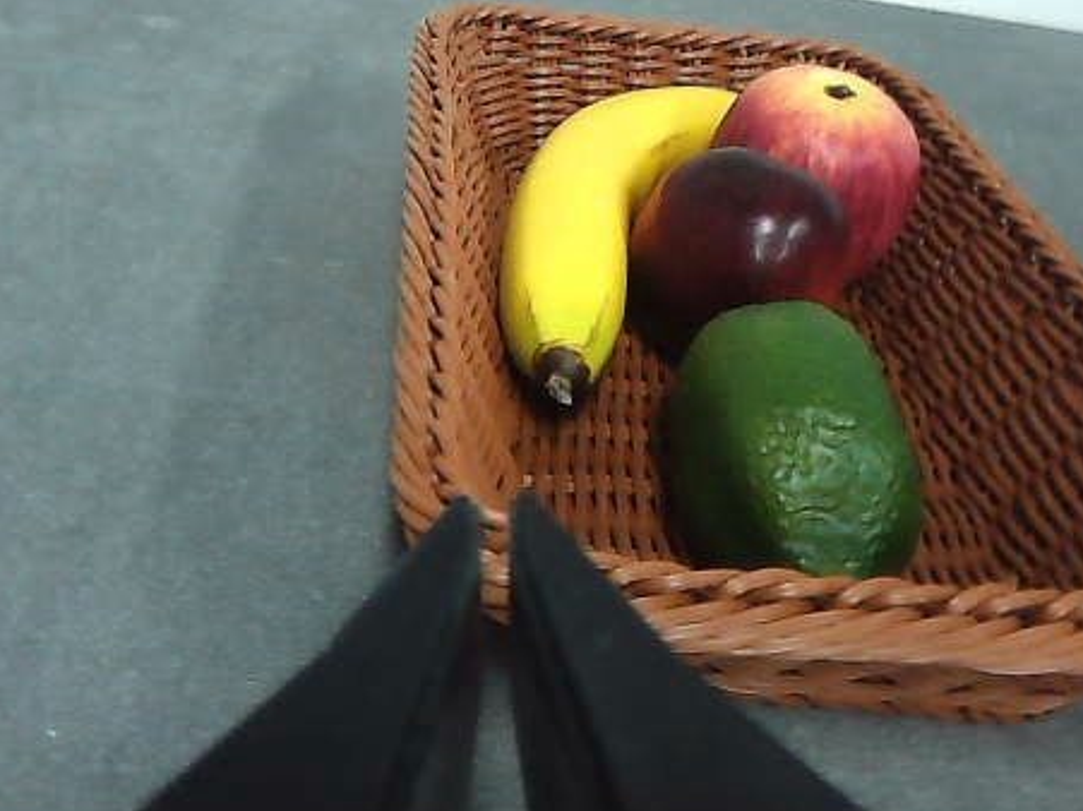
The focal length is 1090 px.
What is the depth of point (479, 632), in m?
0.110
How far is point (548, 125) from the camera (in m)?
0.437
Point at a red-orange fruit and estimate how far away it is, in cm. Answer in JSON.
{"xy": [827, 137], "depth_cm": 34.5}
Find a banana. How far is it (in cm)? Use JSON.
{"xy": [579, 238], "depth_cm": 31.2}
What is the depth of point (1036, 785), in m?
0.243
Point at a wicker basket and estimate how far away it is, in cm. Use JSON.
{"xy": [1055, 406], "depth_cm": 29.4}
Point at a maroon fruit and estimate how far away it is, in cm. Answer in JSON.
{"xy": [736, 233], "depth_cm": 30.8}
